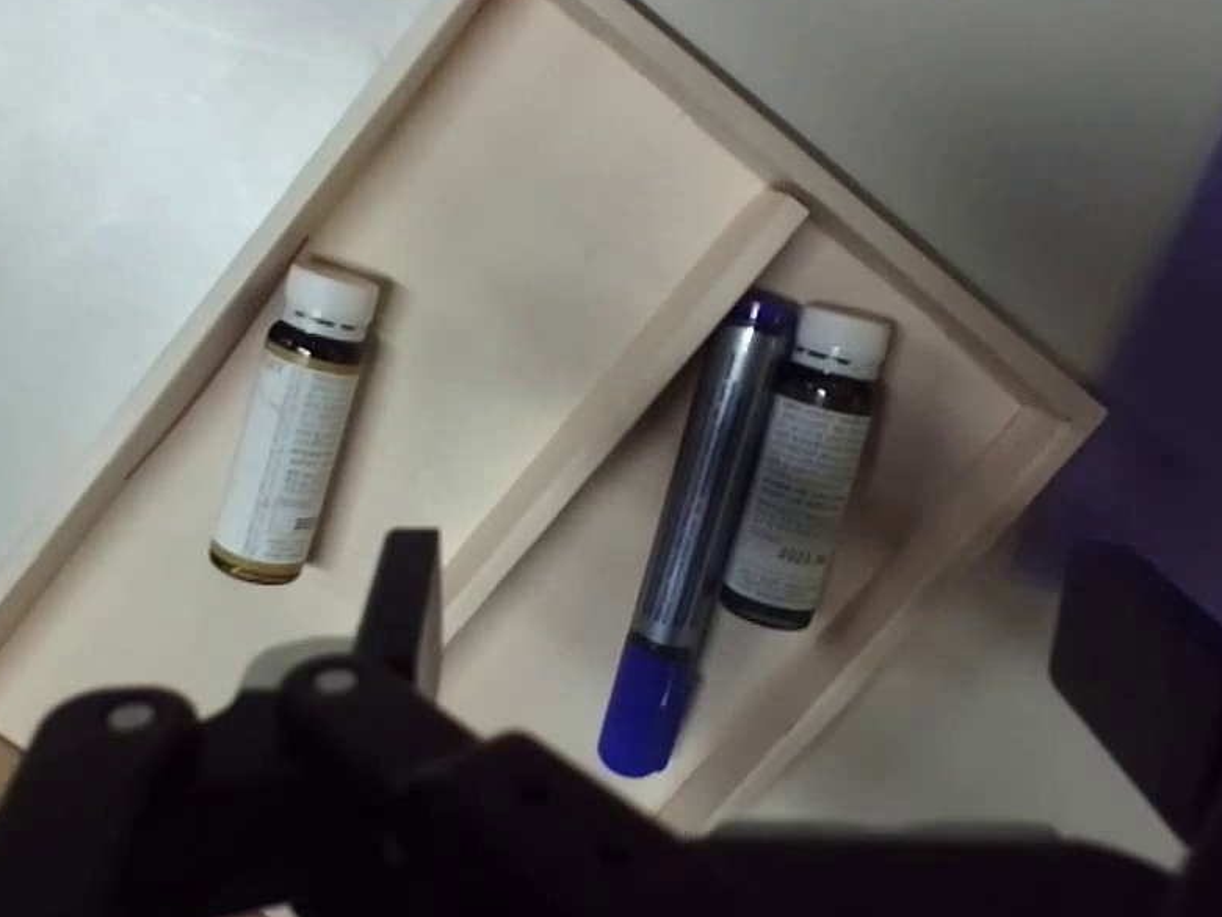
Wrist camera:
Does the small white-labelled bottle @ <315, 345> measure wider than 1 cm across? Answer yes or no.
yes
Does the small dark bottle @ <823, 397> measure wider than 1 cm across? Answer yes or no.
yes
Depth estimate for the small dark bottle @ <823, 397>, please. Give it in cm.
around 27.1 cm
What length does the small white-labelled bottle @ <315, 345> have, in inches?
around 3.1 in
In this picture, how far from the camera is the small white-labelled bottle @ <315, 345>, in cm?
around 27.0 cm
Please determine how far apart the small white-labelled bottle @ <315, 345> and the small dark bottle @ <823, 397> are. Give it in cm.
around 12.0 cm
